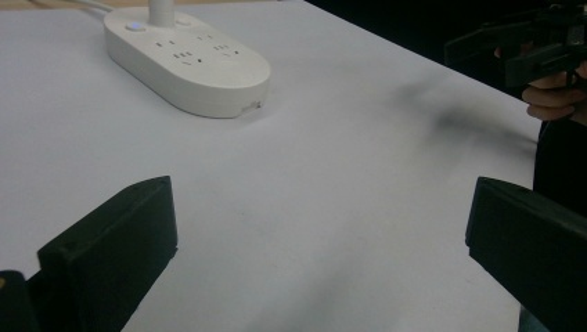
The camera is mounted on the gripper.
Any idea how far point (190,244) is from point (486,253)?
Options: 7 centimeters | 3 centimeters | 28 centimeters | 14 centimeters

14 centimeters

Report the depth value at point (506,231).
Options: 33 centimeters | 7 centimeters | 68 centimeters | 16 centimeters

7 centimeters

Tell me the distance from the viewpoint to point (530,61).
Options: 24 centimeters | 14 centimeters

24 centimeters

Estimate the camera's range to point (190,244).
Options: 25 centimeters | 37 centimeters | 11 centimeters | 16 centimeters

16 centimeters

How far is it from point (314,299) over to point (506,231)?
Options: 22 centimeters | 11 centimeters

11 centimeters

